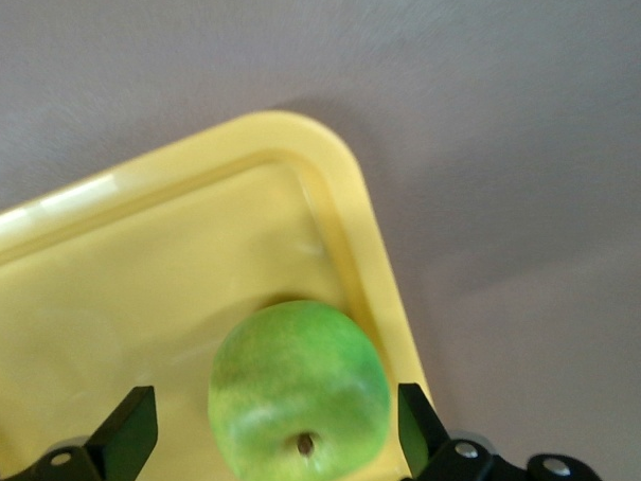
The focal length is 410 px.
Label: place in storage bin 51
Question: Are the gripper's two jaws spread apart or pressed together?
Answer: The gripper's jaws are spread apart.

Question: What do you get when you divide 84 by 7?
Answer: Dividing 84 by 7 gives 12.

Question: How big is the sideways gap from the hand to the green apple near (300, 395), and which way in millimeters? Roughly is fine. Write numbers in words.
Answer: Nine millimetres to the right.

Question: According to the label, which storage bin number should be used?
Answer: Bin 51

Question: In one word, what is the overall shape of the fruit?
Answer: Round

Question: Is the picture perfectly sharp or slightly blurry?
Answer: Slightly blurry

